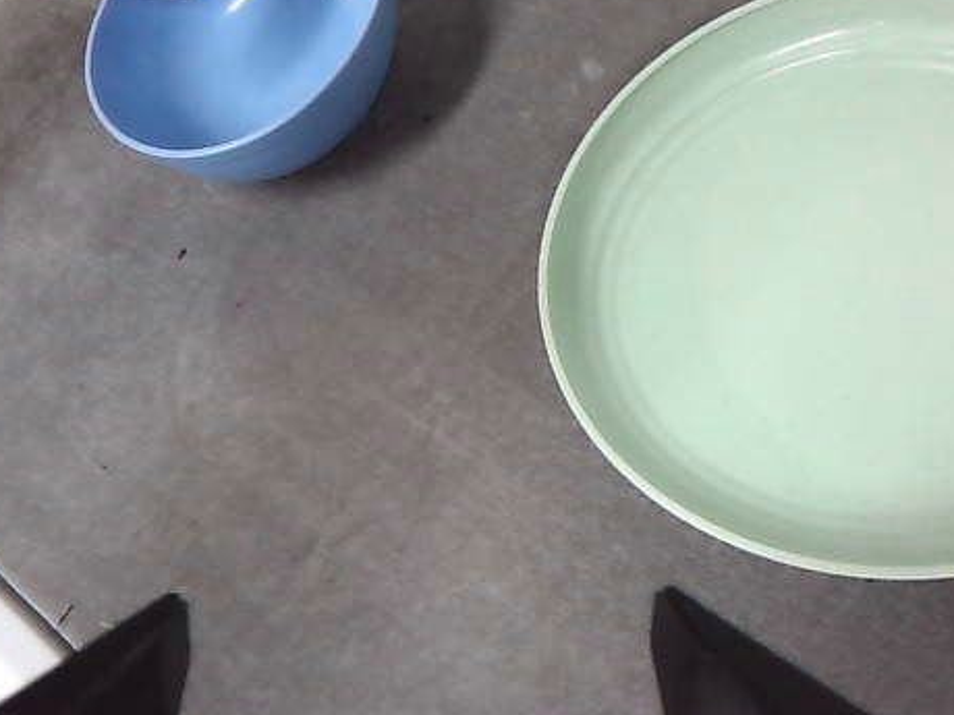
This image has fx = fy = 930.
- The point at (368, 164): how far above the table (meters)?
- 0.000 metres
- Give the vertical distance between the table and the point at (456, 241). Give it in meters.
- 0.000 metres
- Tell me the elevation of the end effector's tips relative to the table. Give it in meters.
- 0.185 metres
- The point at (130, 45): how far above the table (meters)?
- 0.044 metres
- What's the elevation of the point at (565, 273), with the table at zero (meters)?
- 0.018 metres
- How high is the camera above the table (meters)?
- 0.303 metres
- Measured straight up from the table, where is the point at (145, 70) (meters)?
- 0.036 metres
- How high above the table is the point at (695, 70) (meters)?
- 0.019 metres
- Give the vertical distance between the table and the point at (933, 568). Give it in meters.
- 0.028 metres
